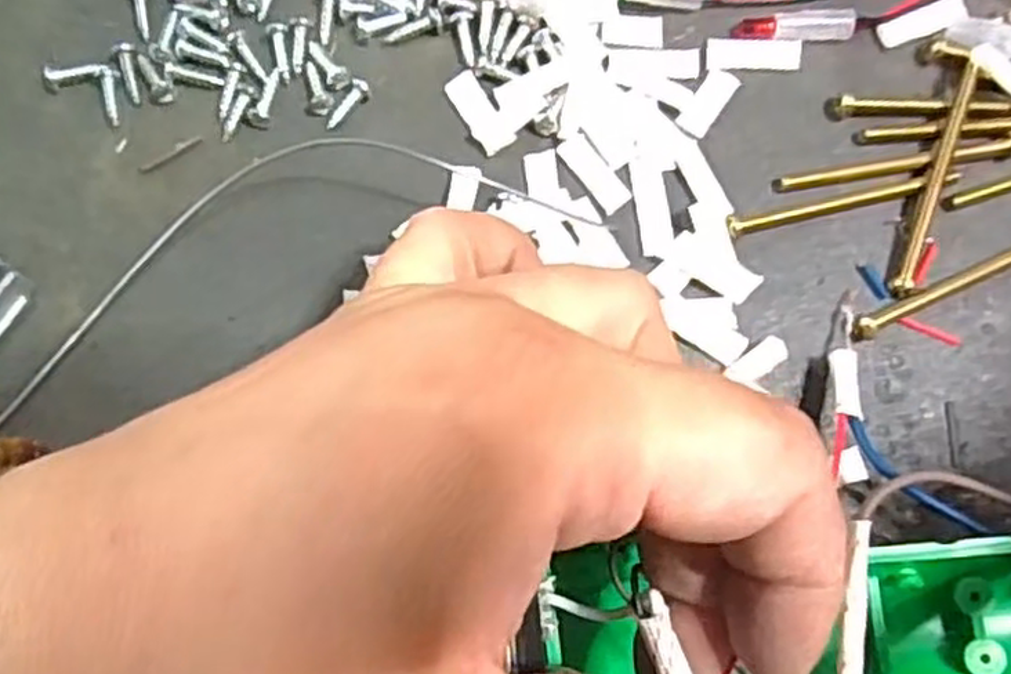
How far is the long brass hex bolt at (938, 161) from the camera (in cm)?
20.3
